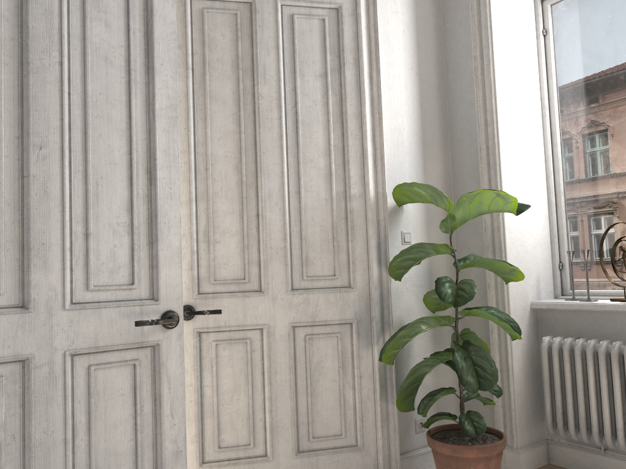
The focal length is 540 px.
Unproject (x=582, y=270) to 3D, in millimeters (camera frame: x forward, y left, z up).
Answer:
(3261, -1624, -187)

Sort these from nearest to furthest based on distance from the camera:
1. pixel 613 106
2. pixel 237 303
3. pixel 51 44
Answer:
1. pixel 51 44
2. pixel 237 303
3. pixel 613 106

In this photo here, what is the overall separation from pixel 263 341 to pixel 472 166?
164 centimetres

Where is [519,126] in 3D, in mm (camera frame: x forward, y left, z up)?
(3278, -1248, 684)

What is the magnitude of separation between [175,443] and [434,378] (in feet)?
5.22

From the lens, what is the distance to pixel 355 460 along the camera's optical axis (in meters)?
2.90

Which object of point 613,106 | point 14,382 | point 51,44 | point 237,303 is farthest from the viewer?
point 613,106

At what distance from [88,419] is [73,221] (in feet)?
2.55

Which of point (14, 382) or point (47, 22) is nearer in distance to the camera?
point (14, 382)

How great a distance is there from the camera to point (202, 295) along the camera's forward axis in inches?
110

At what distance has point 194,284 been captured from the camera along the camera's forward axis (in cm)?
278

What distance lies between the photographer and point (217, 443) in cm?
276

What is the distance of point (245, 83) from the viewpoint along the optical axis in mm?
2936

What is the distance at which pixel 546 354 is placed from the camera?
3.01 meters

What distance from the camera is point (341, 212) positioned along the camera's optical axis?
3.00 m

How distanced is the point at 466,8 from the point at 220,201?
6.39ft

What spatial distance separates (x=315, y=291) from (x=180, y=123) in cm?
113

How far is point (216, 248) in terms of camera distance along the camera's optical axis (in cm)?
284

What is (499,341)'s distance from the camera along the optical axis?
313cm

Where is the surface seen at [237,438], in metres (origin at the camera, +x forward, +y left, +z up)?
(2.79, 0.39, -1.03)

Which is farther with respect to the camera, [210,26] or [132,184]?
[210,26]

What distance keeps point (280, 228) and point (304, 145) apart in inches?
19.2
